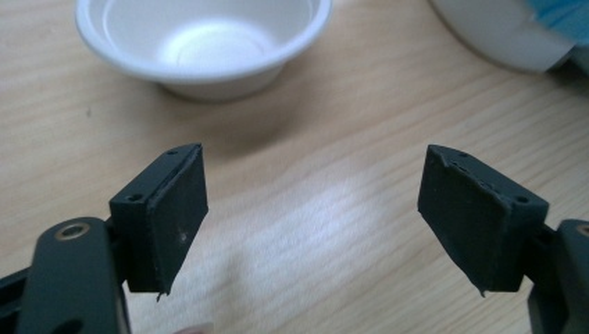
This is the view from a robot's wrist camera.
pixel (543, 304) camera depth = 0.065 m
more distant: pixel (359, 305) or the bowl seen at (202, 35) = the bowl seen at (202, 35)
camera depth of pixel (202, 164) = 0.101 m
